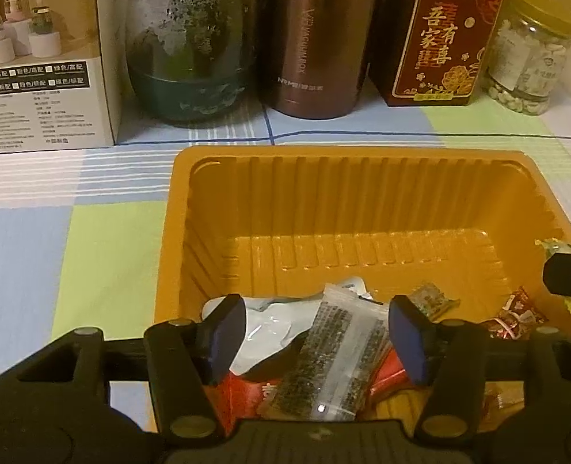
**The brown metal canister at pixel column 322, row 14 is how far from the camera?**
0.334 m.

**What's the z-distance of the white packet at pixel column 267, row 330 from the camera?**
Close to 0.229 m.

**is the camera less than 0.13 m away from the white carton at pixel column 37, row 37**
No

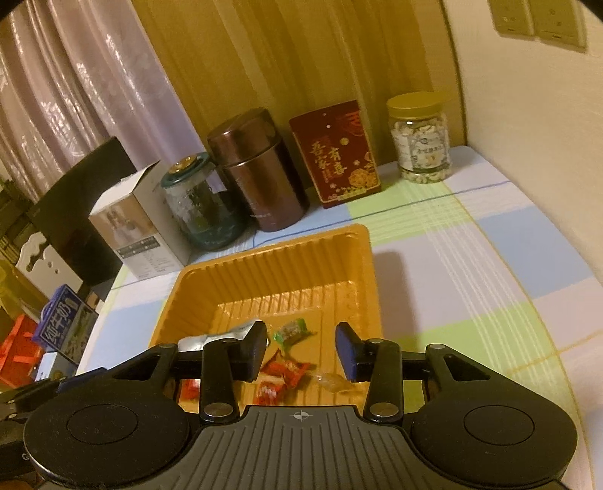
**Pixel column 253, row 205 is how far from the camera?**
0.459 m.

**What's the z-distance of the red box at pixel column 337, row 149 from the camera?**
Close to 0.404 m.

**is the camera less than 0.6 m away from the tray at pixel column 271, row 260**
Yes

